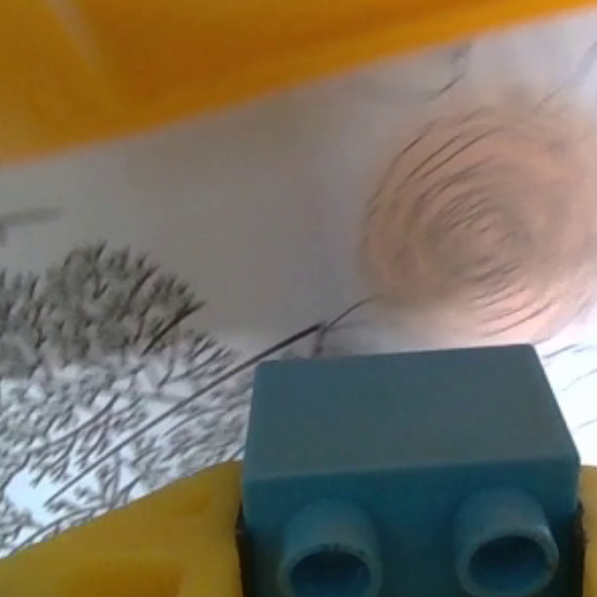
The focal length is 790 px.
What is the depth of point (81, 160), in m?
0.11
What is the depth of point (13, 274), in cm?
11.0
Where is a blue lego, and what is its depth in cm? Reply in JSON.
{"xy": [413, 523], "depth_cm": 7.8}
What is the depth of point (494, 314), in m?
0.12
